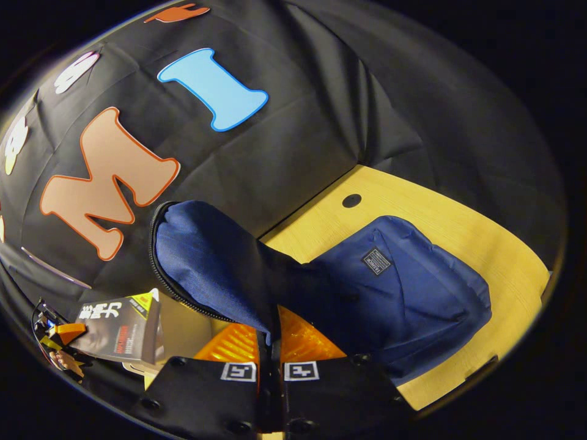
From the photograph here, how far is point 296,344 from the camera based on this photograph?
0.08m

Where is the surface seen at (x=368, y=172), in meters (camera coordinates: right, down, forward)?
(0.229, -0.164, 0.546)

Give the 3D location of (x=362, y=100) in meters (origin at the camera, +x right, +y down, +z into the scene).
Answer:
(0.206, -0.379, 0.430)

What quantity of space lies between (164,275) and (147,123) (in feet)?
1.38

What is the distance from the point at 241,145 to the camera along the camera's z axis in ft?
1.31

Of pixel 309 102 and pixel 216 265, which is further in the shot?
pixel 309 102

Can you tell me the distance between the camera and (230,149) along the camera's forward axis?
39.3cm

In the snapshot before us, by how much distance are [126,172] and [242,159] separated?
0.895 ft

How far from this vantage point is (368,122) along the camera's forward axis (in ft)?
1.55

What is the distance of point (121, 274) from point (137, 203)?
0.25 metres

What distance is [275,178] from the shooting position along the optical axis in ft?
1.51

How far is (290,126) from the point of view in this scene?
418mm

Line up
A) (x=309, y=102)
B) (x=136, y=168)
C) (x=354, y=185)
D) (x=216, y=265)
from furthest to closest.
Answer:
(x=354, y=185), (x=309, y=102), (x=136, y=168), (x=216, y=265)

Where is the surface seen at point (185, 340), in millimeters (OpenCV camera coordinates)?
(-227, 301, 301)

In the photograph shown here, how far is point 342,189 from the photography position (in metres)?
0.55

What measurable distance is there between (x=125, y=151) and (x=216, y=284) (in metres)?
0.43

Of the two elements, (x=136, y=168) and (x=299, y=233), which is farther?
(x=299, y=233)

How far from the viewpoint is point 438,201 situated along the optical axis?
333mm

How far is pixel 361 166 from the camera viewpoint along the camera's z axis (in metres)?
0.57

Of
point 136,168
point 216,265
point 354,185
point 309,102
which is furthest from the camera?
point 354,185

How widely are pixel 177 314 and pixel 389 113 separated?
32.75 inches

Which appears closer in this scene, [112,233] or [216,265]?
[216,265]

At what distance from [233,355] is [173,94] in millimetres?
515
